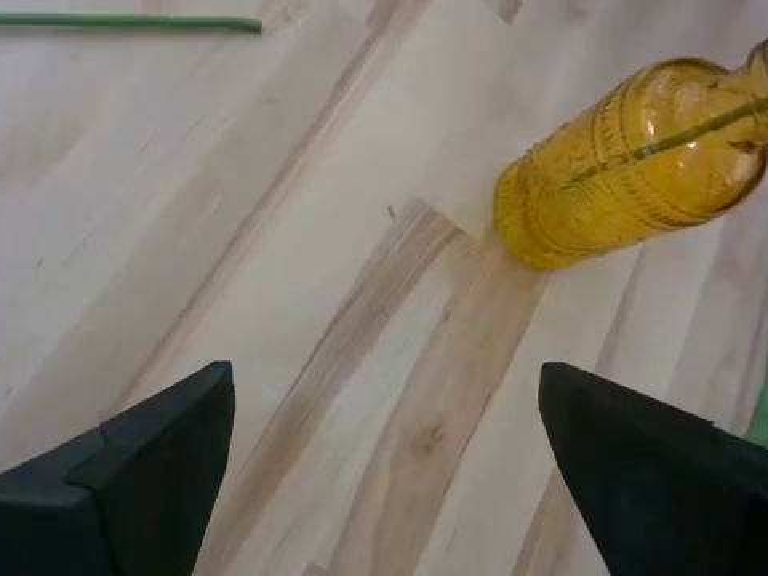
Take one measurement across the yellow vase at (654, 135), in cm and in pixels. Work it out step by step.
Physical span ≈ 5.9 cm
Edge pixels: (619, 87), (713, 217)
Span in the image = sqrt((713 - 619)^2 + (217 - 87)^2) = 160 px
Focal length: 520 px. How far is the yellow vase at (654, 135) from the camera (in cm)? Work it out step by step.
Distance from the camera = focal length * physical span / span in the image = 520 * 5.9 / 160 = 19.2 cm
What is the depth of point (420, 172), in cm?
25.9
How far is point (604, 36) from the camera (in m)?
0.313
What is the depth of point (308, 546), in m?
0.210
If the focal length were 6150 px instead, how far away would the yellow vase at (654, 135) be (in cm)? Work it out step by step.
Distance from the camera = focal length * physical span / span in the image = 6150 * 5.9 / 160 = 226.8 cm
